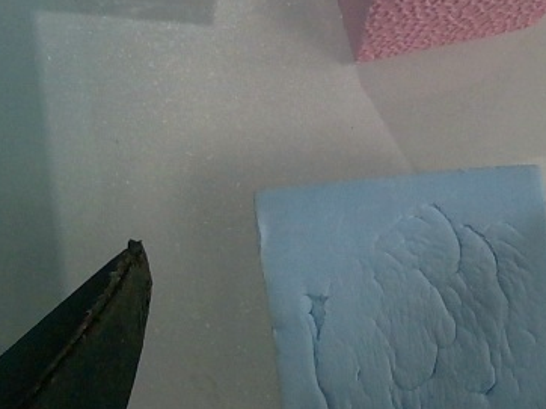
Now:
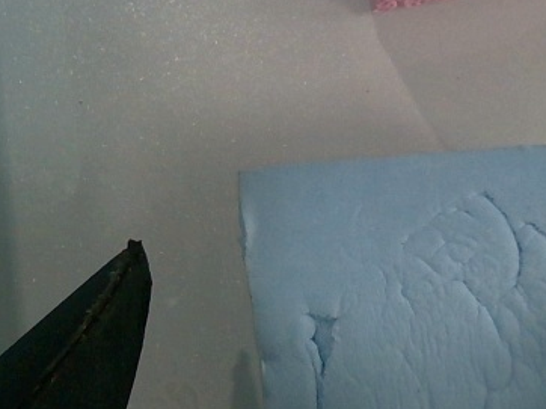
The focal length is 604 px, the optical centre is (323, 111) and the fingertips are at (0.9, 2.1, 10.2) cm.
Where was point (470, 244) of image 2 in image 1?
[423, 242]
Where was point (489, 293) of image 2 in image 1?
[438, 277]
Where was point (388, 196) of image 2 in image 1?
[364, 208]
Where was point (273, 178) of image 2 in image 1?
[279, 195]
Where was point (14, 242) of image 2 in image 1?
[62, 257]
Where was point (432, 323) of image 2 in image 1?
[397, 300]
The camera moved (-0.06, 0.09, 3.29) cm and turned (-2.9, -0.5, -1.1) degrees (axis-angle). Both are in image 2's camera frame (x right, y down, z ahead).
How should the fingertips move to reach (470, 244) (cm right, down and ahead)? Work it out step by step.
Match in image 1: (423, 242)
Lens distortion: small
Without the rotation = (423, 242) rotated by (2.9, 0.5, 1.1) degrees = (425, 212)
Disparity in x = 425 - 470 = -45 px
Pixels from centre = 425 - 323 = 102 px
Depth = (focal length × move right - pixels from centre × move ahead) / disparity = (604 × (-0.06) - 102 × 3.29) / (-45) = (-36.24 - 335.58) / (-45) = -371.82 / (-45) = 8.3 cm
Right of the camera = (x - centre x) × depth / focal length = (470 - 323) × 8.3 / 604 = 2.0 cm
Down from the camera = (y - centre y) × depth / focal length = (244 - 111) × 8.3 / 604 = 1.8 cm
From the fingertips = (right, down, depth) - fingertips = (2.0, 1.8, 8.3) - (0.9, 2.1, 10.2) = (1.1, -0.3, -1.9) cm
If I closed now, would that point be between the fingertips? maybe
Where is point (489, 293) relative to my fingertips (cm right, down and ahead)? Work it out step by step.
Match in image 1: (438, 277)
Lens distortion: small
Without the rotation = (438, 277) rotated by (2.9, 0.5, 1.1) degrees = (439, 247)
Disparity in x = 439 - 489 = -50 px
Pixels from centre = 439 - 323 = 116 px
Depth = (focal length × move right - pixels from centre × move ahead) / disparity = (604 × (-0.06) - 116 × 3.29) / (-50) = (-36.24 - 381.64) / (-50) = -417.88 / (-50) = 8.4 cm
Right of the camera = (x - centre x) × depth / focal length = (489 - 323) × 8.4 / 604 = 2.3 cm
Down from the camera = (y - centre y) × depth / focal length = (293 - 111) × 8.4 / 604 = 2.5 cm
From the fingertips = (right, down, depth) - fingertips = (2.3, 2.5, 8.4) - (0.9, 2.1, 10.2) = (1.4, 0.4, -1.8) cm
If I closed now, would that point be between the fingertips? yes
